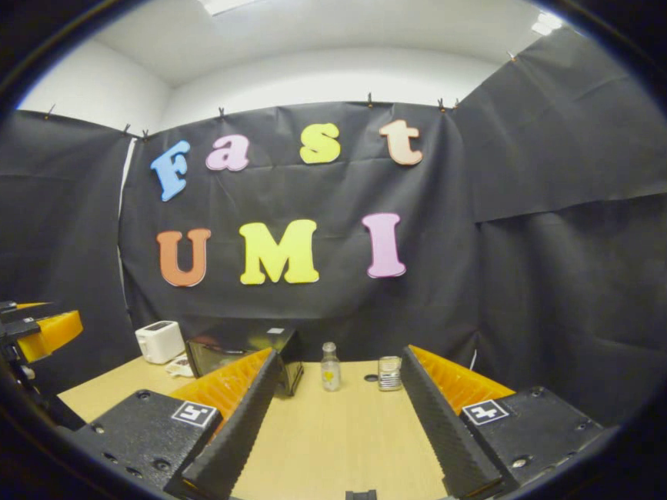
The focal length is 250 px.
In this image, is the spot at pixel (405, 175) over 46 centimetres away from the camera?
yes
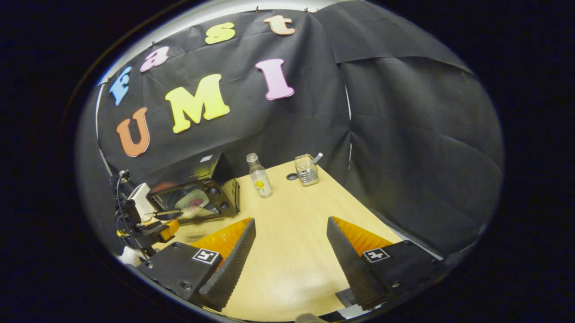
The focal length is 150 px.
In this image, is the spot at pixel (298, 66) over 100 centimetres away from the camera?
no
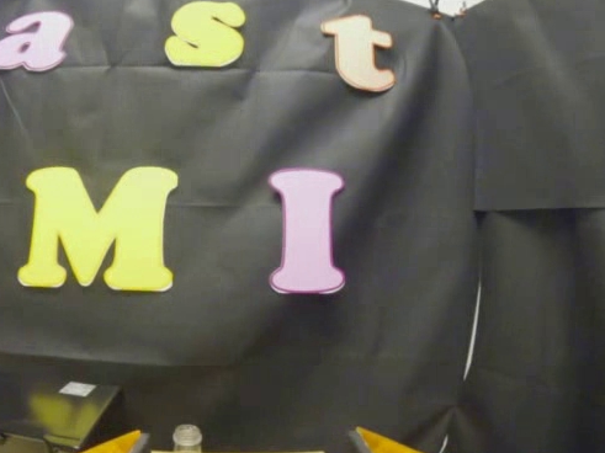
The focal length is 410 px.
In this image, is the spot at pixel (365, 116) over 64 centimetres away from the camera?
yes
